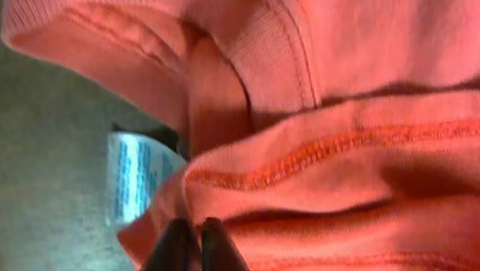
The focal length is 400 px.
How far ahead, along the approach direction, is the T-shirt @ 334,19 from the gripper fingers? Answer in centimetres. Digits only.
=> 3.4
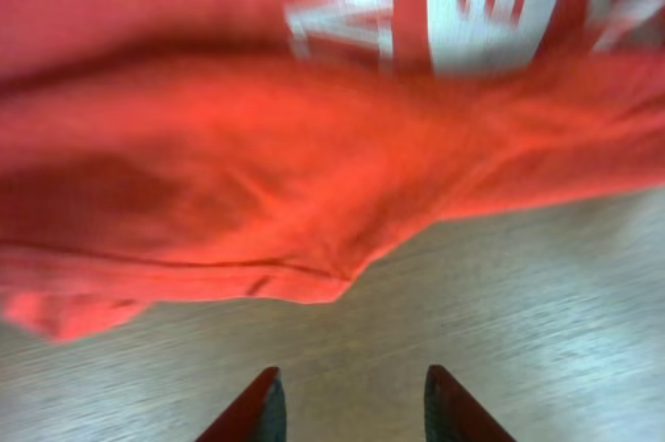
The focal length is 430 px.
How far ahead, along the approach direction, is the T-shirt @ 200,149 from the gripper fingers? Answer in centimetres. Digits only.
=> 9.6
